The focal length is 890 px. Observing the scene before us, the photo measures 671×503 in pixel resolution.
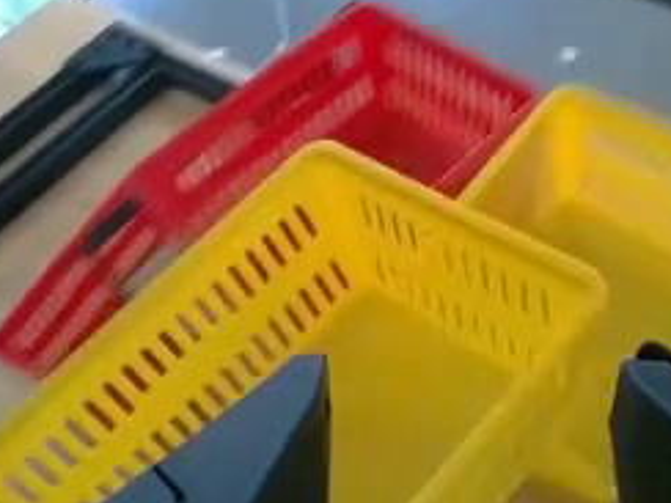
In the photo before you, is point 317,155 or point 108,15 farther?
point 108,15

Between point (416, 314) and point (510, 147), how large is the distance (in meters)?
0.084

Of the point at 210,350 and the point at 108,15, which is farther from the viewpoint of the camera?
the point at 108,15

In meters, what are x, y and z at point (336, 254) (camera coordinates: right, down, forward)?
(0.001, 0.001, 0.320)

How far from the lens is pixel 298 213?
305 millimetres

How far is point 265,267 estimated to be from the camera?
304mm

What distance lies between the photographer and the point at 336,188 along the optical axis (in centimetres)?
30.4

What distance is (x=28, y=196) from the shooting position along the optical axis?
0.679 m

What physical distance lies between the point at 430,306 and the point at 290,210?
5.8 cm

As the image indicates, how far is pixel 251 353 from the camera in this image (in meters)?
0.313

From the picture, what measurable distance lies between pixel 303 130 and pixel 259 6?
5.983 ft

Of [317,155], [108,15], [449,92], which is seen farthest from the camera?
[108,15]

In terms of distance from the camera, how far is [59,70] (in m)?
0.761

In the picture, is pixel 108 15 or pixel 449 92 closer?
pixel 449 92

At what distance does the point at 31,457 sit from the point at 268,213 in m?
0.103

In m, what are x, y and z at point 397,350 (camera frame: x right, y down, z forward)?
(0.022, 0.034, 0.312)

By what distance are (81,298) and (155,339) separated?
0.959ft

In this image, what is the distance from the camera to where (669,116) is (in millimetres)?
1790

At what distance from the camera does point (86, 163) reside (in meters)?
0.697

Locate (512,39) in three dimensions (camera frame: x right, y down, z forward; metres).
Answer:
(0.403, -0.478, 1.996)

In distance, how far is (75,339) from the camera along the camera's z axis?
1.840ft

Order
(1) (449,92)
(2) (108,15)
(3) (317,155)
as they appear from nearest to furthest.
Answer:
(3) (317,155), (1) (449,92), (2) (108,15)

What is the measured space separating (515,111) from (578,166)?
38mm
